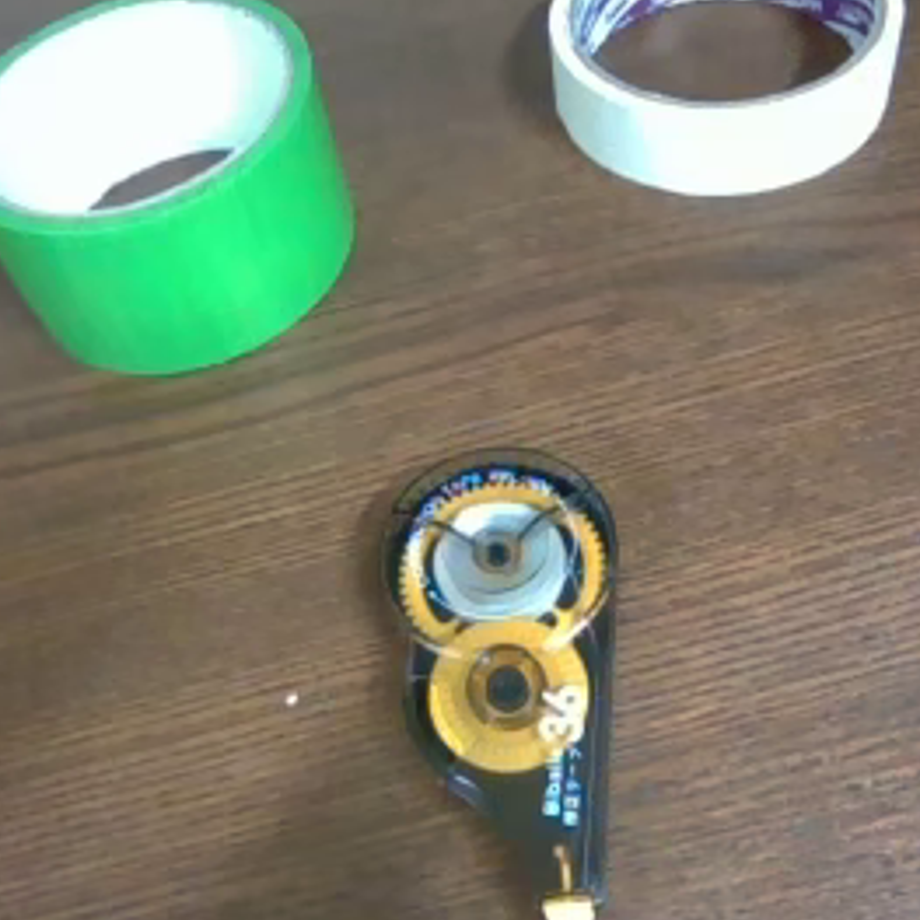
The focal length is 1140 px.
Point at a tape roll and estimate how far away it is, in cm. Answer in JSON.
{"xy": [162, 278], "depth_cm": 25.5}
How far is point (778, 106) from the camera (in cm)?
27.1
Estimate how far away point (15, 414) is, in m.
0.281
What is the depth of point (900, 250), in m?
0.270
